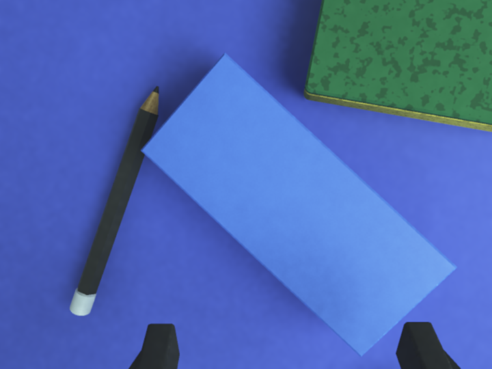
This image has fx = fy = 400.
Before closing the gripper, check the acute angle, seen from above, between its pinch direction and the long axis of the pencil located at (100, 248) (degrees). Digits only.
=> 68
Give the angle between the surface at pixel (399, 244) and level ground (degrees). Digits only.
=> 0
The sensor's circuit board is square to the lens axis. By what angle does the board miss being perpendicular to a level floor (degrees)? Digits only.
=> 82
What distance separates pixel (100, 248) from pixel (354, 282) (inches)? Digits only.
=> 4.9
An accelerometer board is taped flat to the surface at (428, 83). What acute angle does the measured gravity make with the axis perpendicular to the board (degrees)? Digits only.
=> 0
